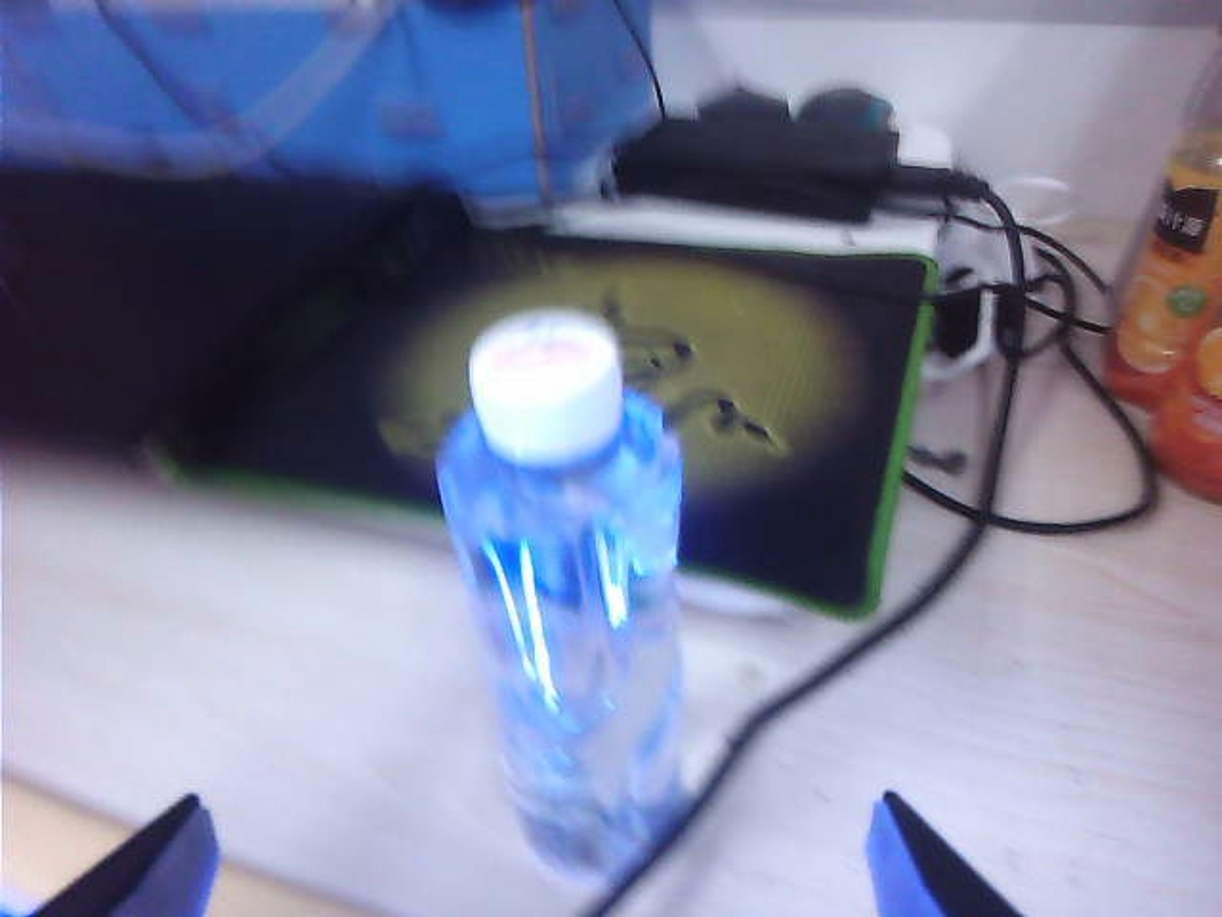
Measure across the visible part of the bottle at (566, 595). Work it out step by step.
Physical size ≈ 4.9 cm
Edges: (470, 595), (676, 595)
Size in the image = 676 − 470 = 206 px
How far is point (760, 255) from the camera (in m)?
0.450
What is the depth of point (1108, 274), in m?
0.541
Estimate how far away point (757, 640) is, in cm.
33.9
